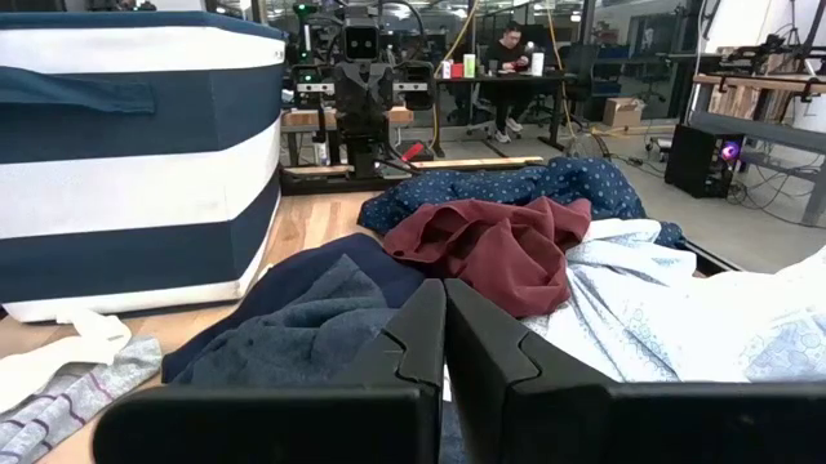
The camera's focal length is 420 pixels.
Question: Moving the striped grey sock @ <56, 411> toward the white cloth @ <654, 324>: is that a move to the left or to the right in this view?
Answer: right

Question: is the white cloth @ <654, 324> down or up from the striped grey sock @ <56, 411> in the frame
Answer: up

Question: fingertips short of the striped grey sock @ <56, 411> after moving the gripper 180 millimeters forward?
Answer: nope

